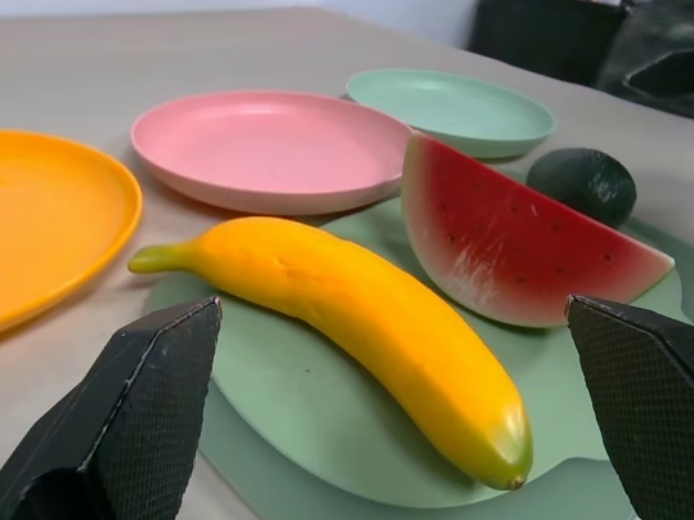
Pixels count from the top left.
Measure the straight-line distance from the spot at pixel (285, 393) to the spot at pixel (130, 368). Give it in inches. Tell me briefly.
Around 3.6 inches.

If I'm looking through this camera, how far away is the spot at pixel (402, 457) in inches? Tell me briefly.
I'd estimate 5.3 inches.

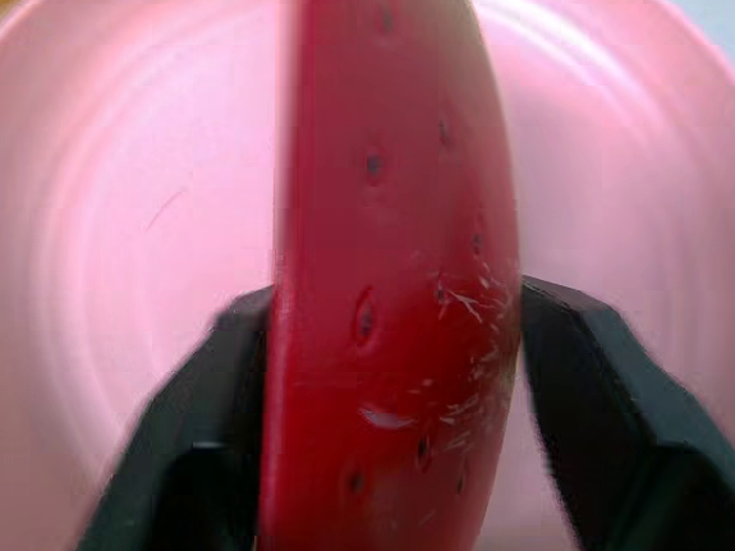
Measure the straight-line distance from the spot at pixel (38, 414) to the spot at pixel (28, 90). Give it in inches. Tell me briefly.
Around 3.3 inches.

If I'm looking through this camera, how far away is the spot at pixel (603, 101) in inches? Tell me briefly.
I'd estimate 5.6 inches.

